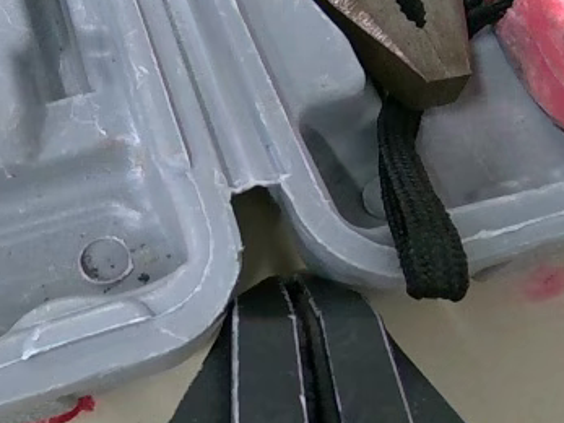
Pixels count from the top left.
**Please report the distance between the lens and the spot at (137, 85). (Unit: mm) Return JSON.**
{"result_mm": 92}

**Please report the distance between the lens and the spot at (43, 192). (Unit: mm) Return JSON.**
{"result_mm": 96}

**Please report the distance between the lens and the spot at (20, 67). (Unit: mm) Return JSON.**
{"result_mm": 97}

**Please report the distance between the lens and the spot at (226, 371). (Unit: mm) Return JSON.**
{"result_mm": 71}

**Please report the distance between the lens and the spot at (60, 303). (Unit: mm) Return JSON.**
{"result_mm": 74}

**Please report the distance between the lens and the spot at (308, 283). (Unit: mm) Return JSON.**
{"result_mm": 88}

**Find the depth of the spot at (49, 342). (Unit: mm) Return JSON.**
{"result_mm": 70}

